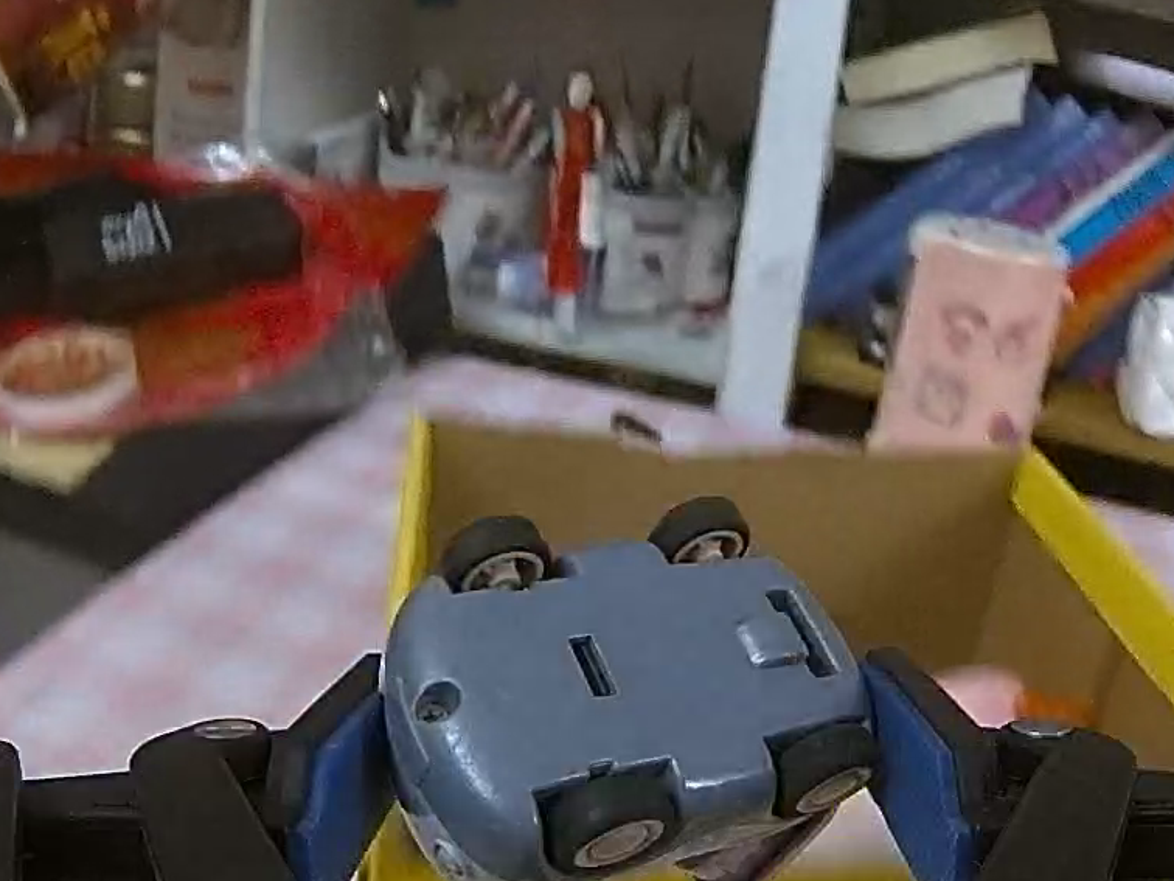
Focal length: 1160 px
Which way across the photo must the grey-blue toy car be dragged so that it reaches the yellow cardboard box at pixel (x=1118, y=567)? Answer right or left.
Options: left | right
right
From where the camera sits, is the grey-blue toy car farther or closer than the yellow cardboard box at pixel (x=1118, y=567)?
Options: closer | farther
closer
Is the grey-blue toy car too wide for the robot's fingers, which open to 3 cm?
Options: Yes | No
Yes
